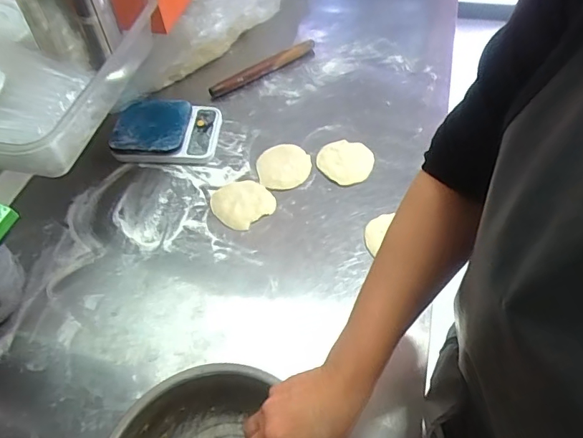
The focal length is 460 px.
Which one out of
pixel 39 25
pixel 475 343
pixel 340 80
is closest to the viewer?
pixel 475 343

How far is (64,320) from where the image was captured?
66.4 centimetres

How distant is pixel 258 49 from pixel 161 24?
0.479 m

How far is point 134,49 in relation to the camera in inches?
22.71

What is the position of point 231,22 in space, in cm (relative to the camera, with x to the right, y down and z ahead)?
(-11.4, -37.7, 88.9)

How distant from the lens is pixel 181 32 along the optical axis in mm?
766

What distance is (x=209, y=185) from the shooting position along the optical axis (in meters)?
0.796

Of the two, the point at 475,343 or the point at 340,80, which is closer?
the point at 475,343

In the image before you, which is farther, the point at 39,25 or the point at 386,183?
the point at 386,183

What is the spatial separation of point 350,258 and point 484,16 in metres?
1.266

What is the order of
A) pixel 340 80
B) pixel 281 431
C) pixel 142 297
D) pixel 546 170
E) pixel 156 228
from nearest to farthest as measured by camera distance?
pixel 546 170
pixel 281 431
pixel 142 297
pixel 156 228
pixel 340 80

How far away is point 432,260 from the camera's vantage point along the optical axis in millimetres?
413

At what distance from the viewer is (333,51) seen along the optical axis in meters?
0.992

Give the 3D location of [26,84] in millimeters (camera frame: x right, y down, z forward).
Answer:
(-287, -146, 512)

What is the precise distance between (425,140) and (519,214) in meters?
0.589

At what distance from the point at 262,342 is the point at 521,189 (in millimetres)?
461

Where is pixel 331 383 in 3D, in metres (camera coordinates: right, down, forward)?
(0.037, 0.149, 0.418)

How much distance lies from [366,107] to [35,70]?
1.825ft

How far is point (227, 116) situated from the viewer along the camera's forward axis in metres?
0.876

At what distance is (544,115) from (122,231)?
0.651 m

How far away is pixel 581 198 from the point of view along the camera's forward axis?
0.210m

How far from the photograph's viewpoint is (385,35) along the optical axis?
3.292 feet

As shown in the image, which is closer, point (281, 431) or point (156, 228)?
point (281, 431)
